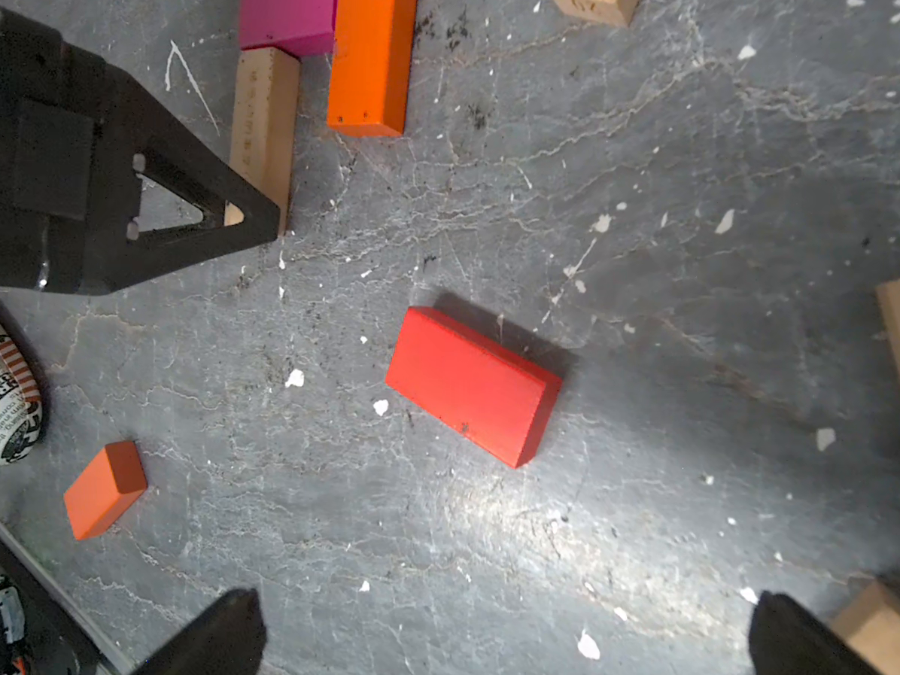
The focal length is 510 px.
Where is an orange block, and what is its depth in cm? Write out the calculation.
Position in the image: (368, 70)
Opposite edges: (336, 38), (410, 45)
Size in the image = sqrt((410 - 336)^2 + (45 - 38)^2) = 74 px
Physical size ≈ 3.0 cm
Depth = focal length * physical size / size in the image = 510 * 3.0 / 74 = 20.7 cm
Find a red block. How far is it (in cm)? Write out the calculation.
Position in the image: (473, 384)
Opposite edges: (397, 346), (544, 427)
Size in the image = sqrt((544 - 397)^2 + (427 - 346)^2) = 168 px
Physical size ≈ 6.1 cm
Depth = focal length * physical size / size in the image = 510 * 6.1 / 168 = 18.5 cm
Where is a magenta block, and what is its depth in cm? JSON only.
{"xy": [287, 1], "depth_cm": 21.2}
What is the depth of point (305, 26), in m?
0.207
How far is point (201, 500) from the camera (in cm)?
26.8
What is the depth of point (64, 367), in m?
0.336
